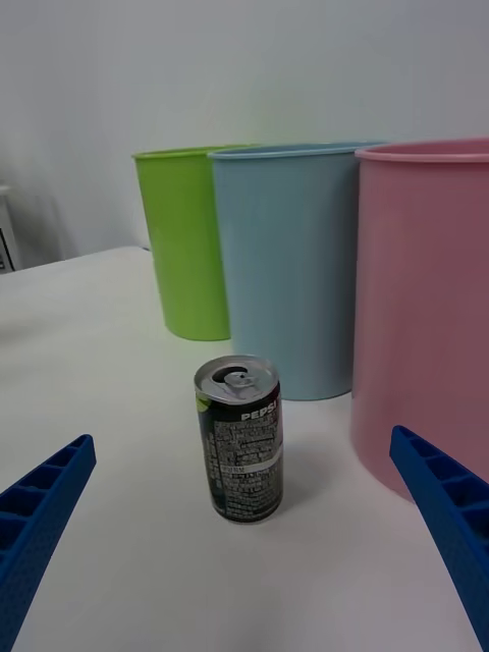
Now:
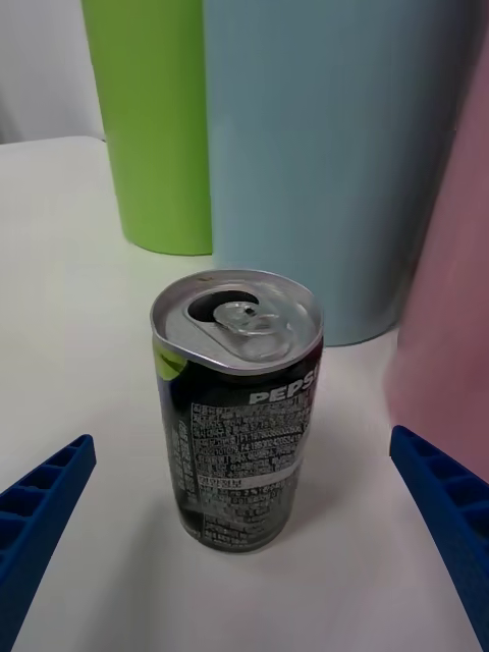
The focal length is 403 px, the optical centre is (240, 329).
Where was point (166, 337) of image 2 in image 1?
[201, 390]
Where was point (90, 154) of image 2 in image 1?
[134, 261]
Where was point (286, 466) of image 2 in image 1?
[267, 458]
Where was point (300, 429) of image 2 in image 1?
[272, 436]
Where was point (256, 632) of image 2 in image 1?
[258, 562]
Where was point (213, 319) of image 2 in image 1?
[224, 381]
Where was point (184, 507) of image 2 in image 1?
[215, 492]
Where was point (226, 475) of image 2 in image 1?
[235, 464]
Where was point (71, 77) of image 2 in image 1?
[118, 203]
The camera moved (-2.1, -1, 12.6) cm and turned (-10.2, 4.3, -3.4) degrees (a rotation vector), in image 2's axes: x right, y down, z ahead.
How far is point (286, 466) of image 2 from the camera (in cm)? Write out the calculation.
Same point in image 1: (267, 458)
Lens distortion: small
Without the rotation = (267, 458) rotated by (10.2, -4.3, 3.4) degrees = (231, 383)
Parallax in y = 383 - 466 = -83 px
Pixels from centre = 383 - 329 = 54 px
Depth = (focal length * move down - pixels from centre * move ahead) / parallax = (403 * (-1) - 54 * 12.6) / (-83) = (-403 - 680.4) / (-83) = -1083.4 / (-83) = 13.1 cm
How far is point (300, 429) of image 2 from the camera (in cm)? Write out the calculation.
Same point in image 1: (272, 436)
Lens distortion: small
Without the rotation = (272, 436) rotated by (10.2, -4.3, 3.4) degrees = (237, 363)
Parallax in y = 363 - 429 = -66 px
Pixels from centre = 363 - 329 = 34 px
Depth = (focal length * move down - pixels from centre * move ahead) / parallax = (403 * (-1) - 34 * 12.6) / (-66) = (-403 - 428.4) / (-66) = -831.4 / (-66) = 12.6 cm
